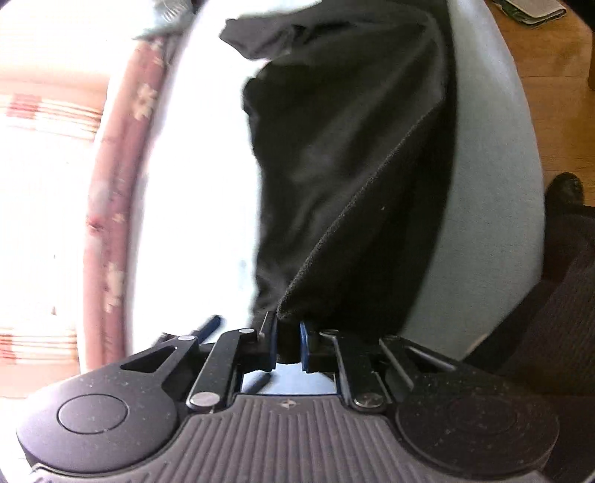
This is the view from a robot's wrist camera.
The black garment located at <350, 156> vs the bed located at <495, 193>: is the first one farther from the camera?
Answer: Yep
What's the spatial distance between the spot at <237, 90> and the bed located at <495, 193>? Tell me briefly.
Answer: Roughly 42.3 centimetres in a straight line.
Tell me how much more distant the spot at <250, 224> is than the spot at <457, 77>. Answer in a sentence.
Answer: It's 18.4 centimetres deeper.
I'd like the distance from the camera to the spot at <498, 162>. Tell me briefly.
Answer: 14.6 centimetres, roughly.
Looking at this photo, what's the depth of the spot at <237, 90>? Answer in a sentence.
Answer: The spot at <237, 90> sits about 41.1 centimetres away.
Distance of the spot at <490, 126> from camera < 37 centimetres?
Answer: Yep
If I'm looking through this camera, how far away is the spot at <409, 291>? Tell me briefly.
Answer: Somewhere near 19.4 centimetres.
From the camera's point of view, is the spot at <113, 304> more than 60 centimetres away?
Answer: Yep
